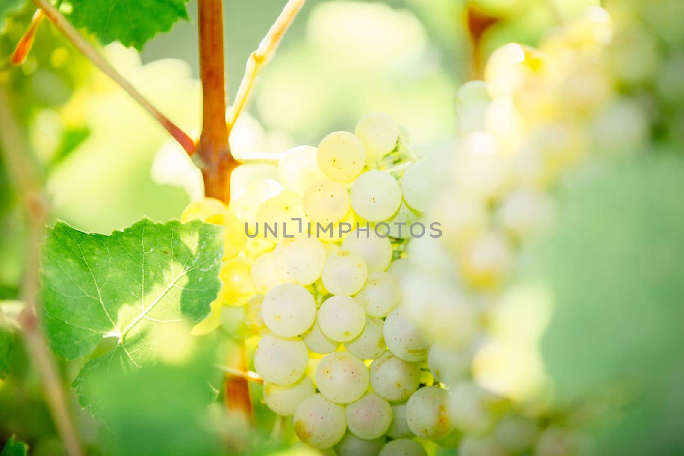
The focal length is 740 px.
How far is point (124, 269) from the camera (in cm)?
19.7
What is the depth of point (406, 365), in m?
0.20
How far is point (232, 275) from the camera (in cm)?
21.5
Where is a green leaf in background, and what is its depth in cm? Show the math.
Position in the image: (127, 294)
Edges: (48, 338), (222, 240)
Span in the image = sqrt((222 - 48)^2 + (338 - 240)^2) = 200 px
Physical span: about 5.3 cm
Distance = focal length * physical span / span in the image = 740 * 5.3 / 200 = 19.6 cm
